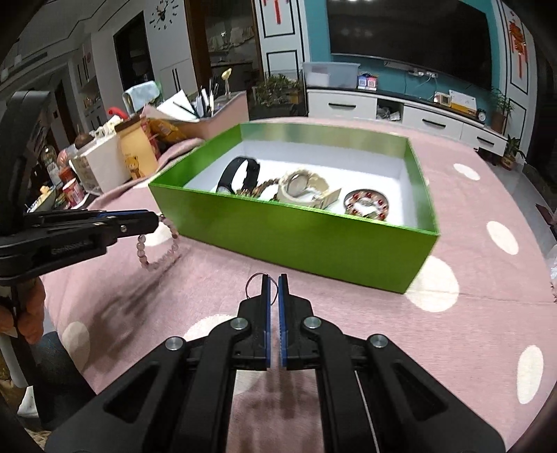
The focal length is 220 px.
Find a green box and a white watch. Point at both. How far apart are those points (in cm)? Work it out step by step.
Green box: at (358, 250), depth ~ 14.6 cm
White watch: at (292, 184), depth ~ 25.8 cm
Difference across the image ~ 7.8 cm
Depth difference = 25.8 - 14.6 = 11.2 cm
Distance = sqrt(difference across the image**2 + depth difference**2) = sqrt(7.8**2 + 11.2**2) = 13.6 cm
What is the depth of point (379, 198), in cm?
24.3
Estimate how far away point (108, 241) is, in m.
0.11
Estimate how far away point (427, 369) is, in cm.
10.4
